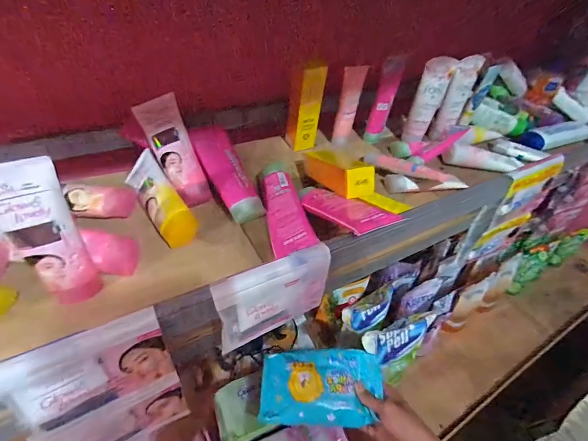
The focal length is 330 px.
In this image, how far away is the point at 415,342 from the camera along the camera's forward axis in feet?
2.01

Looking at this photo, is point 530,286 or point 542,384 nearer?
point 542,384

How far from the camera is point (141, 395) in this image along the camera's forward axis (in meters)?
0.28

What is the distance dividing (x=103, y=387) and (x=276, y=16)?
1.643ft

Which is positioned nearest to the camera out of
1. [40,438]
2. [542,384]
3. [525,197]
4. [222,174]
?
[40,438]

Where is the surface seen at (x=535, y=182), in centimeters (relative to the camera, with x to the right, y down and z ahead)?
(34.7, -5.4, 46.8)

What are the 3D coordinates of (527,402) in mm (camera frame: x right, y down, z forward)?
(477, 373, 666)

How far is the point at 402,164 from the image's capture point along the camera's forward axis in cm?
50.0

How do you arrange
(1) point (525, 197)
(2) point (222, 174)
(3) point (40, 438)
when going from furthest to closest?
(1) point (525, 197)
(2) point (222, 174)
(3) point (40, 438)

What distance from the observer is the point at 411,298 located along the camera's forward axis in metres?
0.70

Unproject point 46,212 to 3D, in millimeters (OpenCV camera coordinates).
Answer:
(-201, -7, 265)

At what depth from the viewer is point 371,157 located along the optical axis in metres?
0.53

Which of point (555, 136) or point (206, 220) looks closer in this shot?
point (206, 220)

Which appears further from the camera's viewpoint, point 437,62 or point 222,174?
point 437,62

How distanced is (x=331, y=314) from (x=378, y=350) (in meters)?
0.15

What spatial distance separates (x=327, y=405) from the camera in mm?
480

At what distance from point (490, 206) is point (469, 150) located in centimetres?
13.1

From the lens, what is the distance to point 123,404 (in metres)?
0.28

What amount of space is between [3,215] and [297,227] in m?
0.27

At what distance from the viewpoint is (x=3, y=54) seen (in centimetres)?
46.5

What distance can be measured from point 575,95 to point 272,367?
85.4 cm

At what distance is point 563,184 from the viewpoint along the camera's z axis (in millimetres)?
628

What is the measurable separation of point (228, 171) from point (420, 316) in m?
0.43
